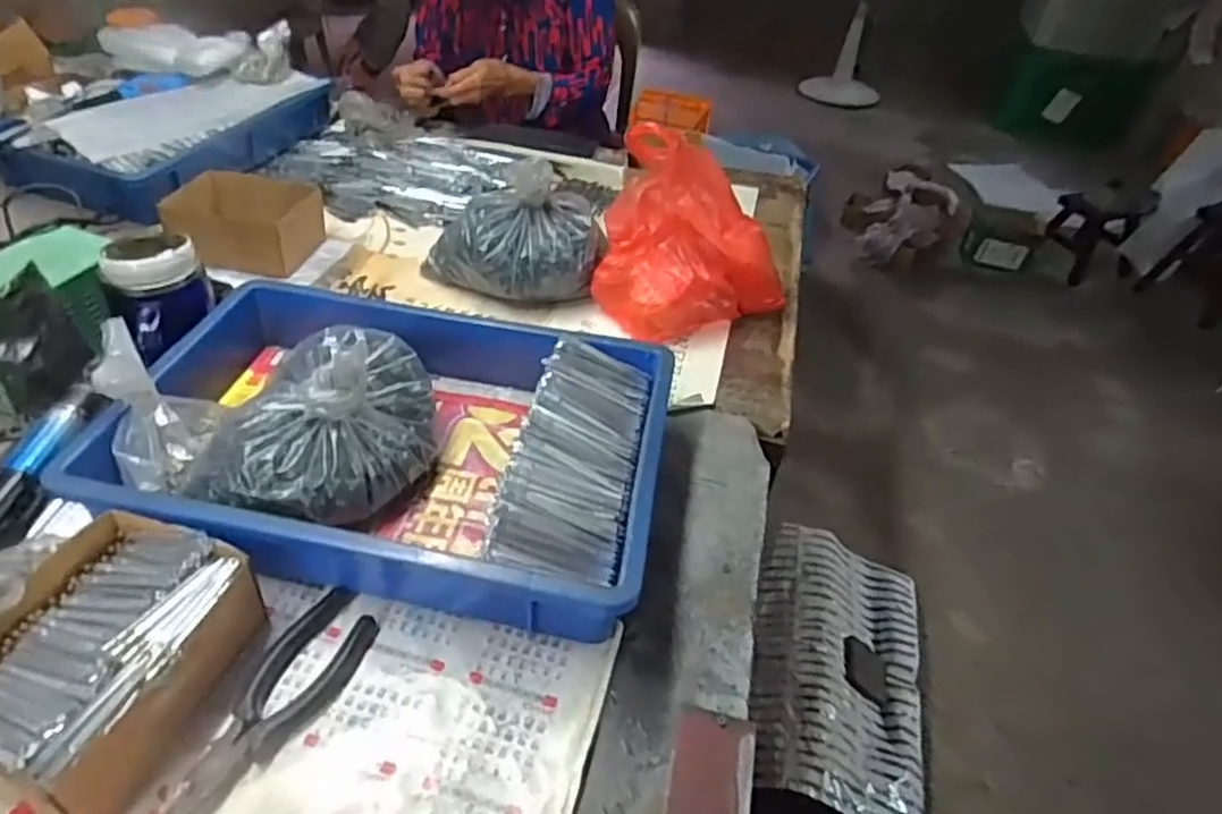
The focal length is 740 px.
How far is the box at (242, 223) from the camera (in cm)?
88.6
